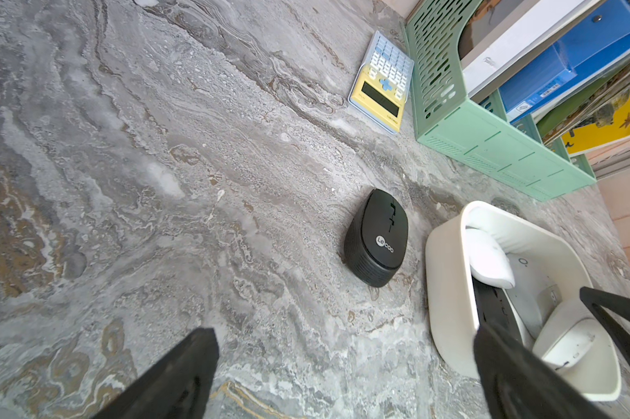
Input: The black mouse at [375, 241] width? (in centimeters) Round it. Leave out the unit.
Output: 6
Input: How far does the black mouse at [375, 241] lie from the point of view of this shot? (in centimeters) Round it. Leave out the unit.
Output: 25
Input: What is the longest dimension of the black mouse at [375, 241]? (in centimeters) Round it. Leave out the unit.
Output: 9
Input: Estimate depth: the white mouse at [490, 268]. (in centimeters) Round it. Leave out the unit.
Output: 28
